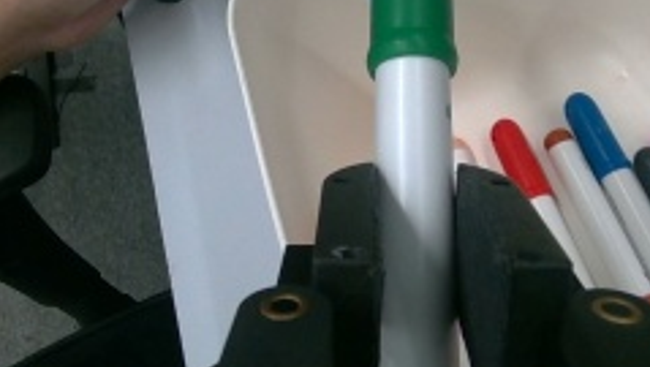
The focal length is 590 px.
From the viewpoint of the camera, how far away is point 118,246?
1189 millimetres

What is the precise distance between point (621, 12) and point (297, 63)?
159mm

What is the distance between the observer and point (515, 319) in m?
0.071

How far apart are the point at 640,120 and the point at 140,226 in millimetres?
1054

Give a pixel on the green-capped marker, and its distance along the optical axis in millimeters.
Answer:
(412, 115), 103 millimeters

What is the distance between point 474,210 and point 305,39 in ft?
0.561

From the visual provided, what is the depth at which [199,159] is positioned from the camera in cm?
36.2

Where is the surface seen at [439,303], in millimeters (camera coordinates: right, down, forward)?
(18, 18, 91)

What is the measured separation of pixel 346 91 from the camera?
0.923 ft

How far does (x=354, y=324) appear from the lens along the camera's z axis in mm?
74

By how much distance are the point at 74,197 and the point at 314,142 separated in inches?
45.29

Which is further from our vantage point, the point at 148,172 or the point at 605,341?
the point at 148,172

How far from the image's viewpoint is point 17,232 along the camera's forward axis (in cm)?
47.4

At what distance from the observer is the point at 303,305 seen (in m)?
0.069

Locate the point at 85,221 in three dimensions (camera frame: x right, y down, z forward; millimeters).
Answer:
(-487, 77, 1233)

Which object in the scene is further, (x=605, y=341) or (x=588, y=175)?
(x=588, y=175)

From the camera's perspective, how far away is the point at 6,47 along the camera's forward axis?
36.4cm

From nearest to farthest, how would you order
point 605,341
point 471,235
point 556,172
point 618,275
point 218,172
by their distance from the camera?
point 605,341 < point 471,235 < point 618,275 < point 556,172 < point 218,172
